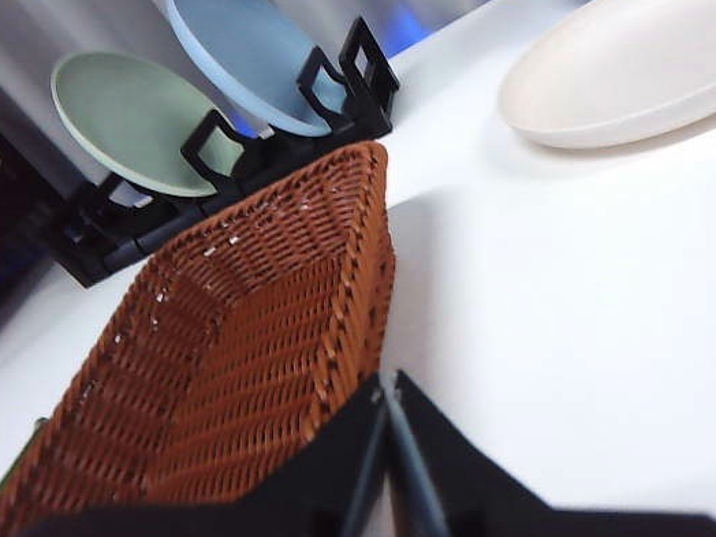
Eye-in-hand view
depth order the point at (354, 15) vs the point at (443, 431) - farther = the point at (354, 15)
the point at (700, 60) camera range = 35.4cm
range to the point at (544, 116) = 40.0cm
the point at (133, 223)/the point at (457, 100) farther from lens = the point at (133, 223)
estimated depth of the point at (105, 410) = 34.2cm
